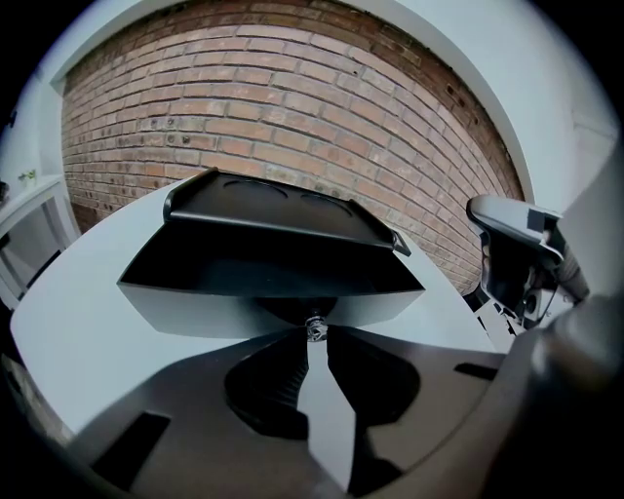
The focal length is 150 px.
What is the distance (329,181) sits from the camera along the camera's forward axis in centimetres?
46.6

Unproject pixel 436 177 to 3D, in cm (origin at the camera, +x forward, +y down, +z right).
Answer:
(45.3, -29.6, 48.9)

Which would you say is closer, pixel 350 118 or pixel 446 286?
pixel 446 286

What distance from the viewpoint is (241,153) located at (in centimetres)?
38.9

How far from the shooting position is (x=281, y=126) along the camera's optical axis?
0.355 m

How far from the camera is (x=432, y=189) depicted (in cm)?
48.3

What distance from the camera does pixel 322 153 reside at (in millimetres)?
412

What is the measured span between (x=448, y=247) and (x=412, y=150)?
23.27 inches

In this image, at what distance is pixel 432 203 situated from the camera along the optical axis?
0.517 m

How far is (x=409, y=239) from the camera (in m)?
0.511

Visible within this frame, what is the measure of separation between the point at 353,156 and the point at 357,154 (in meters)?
0.015

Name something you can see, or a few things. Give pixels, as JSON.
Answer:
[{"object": "drawer", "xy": [269, 273]}, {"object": "small metal knob", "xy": [315, 327]}]

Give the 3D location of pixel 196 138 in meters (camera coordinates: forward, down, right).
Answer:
(0.335, -0.372, -0.389)

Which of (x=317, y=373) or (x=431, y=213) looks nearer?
(x=317, y=373)

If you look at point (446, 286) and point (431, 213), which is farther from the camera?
point (431, 213)

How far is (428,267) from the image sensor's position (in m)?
0.362

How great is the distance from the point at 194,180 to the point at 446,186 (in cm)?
80.1

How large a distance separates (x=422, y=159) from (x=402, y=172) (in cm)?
10.3
